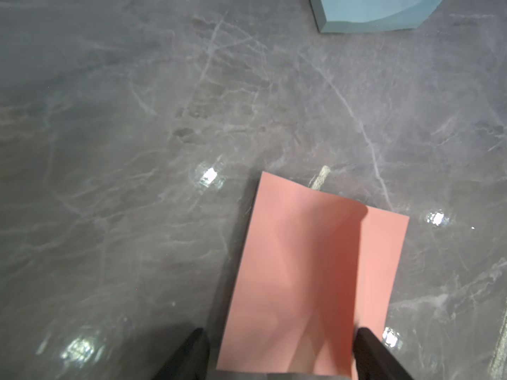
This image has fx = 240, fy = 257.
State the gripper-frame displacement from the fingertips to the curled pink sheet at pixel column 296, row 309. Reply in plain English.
Along the gripper's own axes, the curled pink sheet at pixel column 296, row 309 is offset from the fingertips by 0.6 cm to the right, 0.1 cm up and 1.3 cm forward.
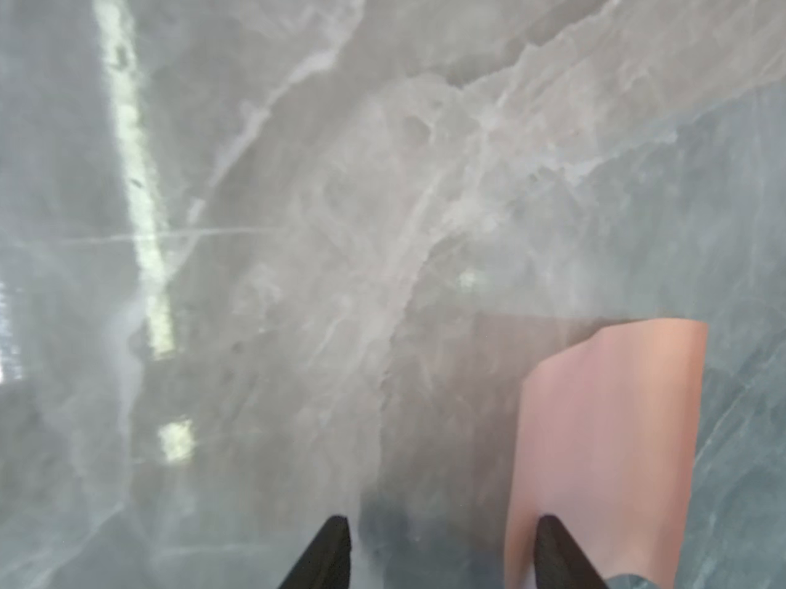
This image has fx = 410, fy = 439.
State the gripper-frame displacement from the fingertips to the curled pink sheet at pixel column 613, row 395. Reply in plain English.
Along the gripper's own axes, the curled pink sheet at pixel column 613, row 395 is offset from the fingertips by 4.6 cm to the right, 1.5 cm up and 3.0 cm forward.
